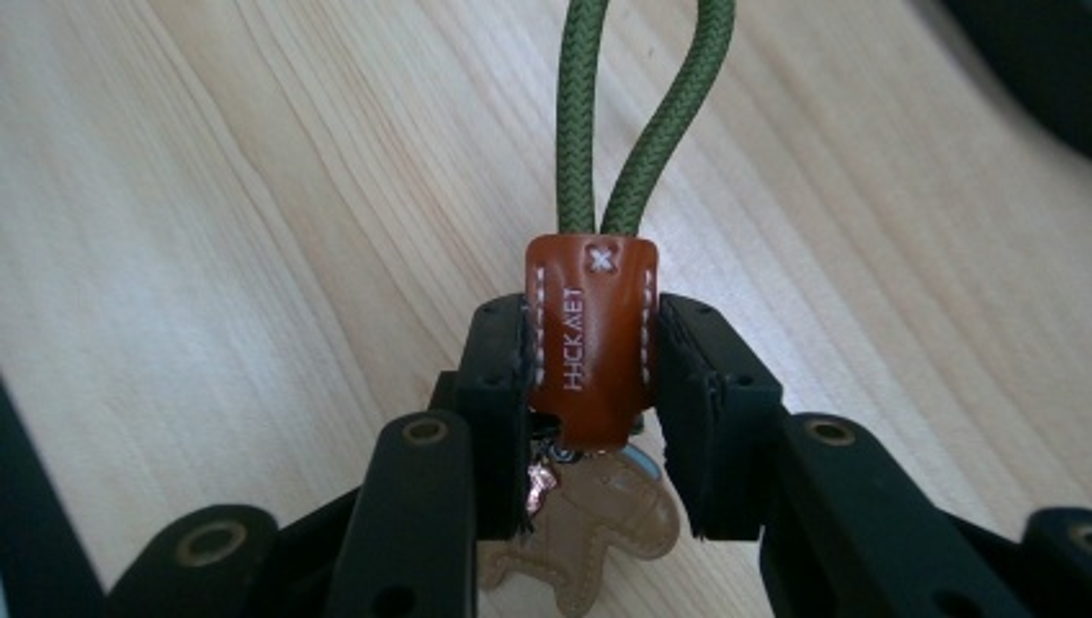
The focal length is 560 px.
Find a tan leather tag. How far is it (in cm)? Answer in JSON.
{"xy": [588, 269], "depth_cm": 8.3}
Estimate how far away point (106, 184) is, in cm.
16.1
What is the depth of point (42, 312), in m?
0.157
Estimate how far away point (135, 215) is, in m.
0.160
